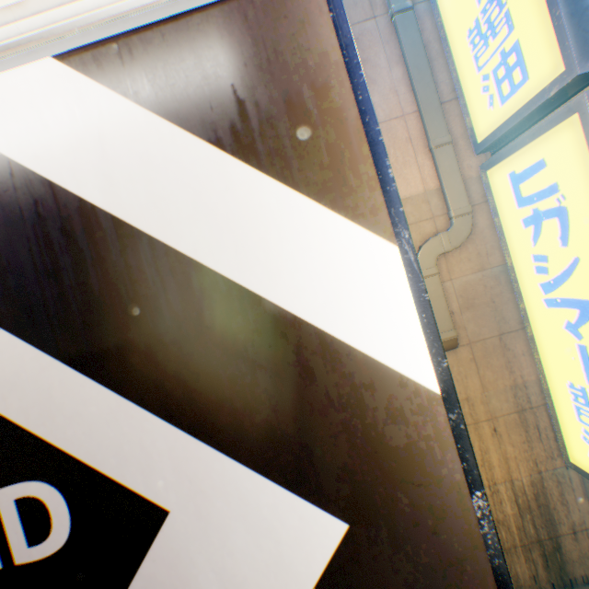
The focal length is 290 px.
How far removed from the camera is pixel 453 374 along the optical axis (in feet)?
15.1

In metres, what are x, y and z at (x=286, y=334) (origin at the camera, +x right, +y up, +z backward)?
(-0.02, -0.13, -0.93)

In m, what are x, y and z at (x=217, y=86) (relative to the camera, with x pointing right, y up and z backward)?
(-0.24, 0.66, -0.93)

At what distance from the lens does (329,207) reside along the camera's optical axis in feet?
3.03

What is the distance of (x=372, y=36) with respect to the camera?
4574 mm

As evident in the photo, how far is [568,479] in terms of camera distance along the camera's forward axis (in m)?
4.57

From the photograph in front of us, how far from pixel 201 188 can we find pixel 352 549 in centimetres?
125

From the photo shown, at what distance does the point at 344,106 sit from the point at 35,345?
126 centimetres

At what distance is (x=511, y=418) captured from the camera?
4.58 metres

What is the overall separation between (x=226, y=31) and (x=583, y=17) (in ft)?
12.4

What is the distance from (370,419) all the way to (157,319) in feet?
2.45

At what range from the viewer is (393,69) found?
15.0 ft

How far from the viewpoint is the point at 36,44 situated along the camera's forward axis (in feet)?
3.77

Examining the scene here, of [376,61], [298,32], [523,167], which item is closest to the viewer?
[298,32]

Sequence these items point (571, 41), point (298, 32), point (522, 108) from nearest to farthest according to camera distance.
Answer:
point (298, 32), point (571, 41), point (522, 108)

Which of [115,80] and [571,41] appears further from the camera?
[571,41]

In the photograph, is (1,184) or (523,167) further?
(523,167)

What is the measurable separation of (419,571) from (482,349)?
4445mm

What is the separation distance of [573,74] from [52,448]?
4607mm

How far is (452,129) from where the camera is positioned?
14.9 ft

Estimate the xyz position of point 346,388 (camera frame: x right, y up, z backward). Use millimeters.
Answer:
(164, -298, -930)

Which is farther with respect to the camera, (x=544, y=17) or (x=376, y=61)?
(x=376, y=61)

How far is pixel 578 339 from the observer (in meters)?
3.51
